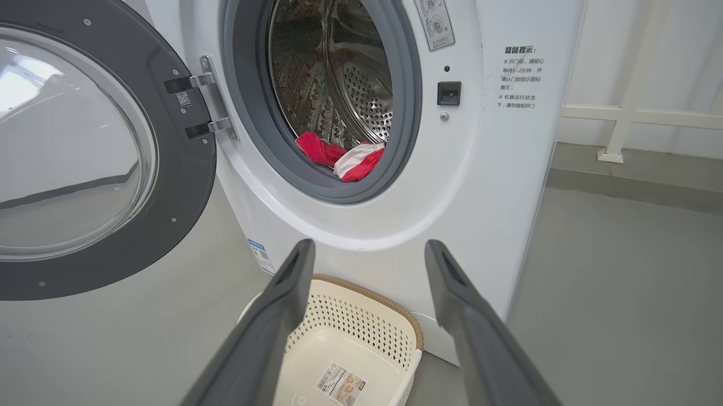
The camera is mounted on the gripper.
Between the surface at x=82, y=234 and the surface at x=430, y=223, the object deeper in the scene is the surface at x=82, y=234.
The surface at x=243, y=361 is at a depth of 61 mm.
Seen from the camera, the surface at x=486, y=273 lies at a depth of 337 mm.
